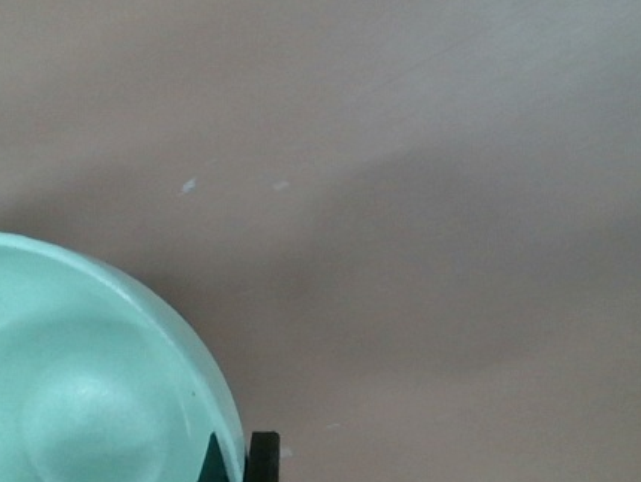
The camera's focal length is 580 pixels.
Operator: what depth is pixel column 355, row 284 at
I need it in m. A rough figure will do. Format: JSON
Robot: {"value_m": 0.32}
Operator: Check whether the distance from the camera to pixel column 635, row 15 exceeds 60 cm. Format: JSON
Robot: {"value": false}
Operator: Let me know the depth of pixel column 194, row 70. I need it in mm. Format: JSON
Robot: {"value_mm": 324}
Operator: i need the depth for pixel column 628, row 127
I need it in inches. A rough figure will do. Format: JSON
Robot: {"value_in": 12}
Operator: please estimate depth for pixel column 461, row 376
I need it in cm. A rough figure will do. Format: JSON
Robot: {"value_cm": 32}
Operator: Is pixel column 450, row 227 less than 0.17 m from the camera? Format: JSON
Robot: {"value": false}
